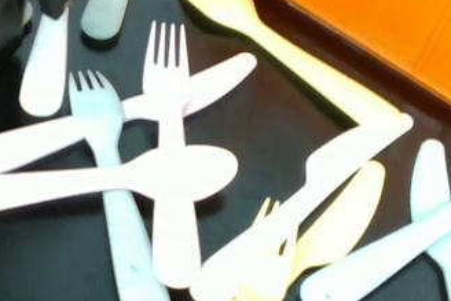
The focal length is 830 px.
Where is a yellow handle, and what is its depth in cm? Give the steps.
Location: (359, 102)
Edge pixels: (253, 33), (384, 120)
Apparent size = sqrt((384 - 253)**2 + (120 - 33)**2) = 157 px
Physical size ~ 9.0 cm
Distance = focal length * physical size / apparent size = 830 * 9.0 / 157 = 47.6 cm
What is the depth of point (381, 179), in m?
0.428
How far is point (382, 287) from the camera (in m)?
0.395
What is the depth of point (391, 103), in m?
0.462
